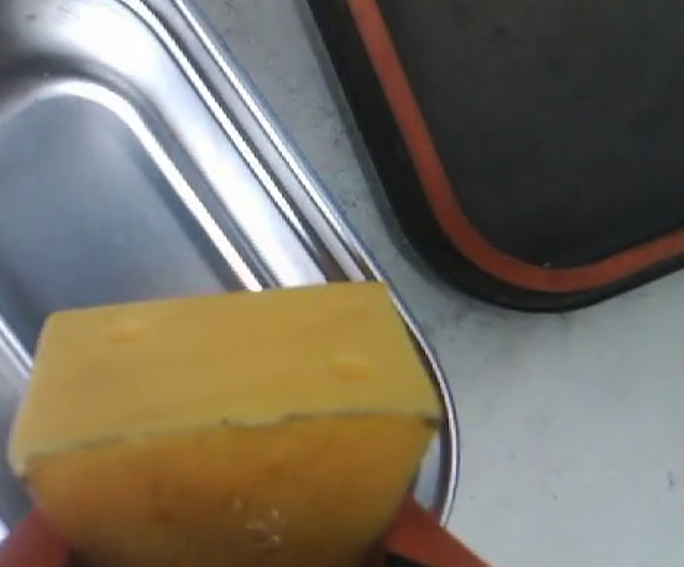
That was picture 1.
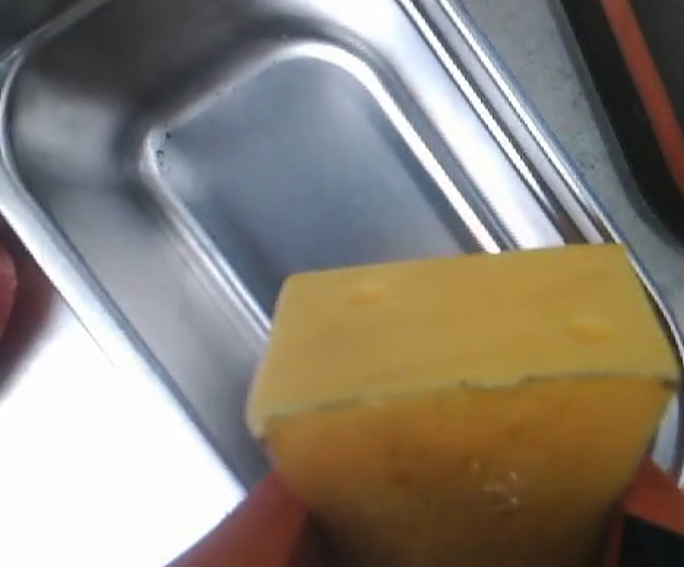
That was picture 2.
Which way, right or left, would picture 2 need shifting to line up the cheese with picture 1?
left
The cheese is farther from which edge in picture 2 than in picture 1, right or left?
left
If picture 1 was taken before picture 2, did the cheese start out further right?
no
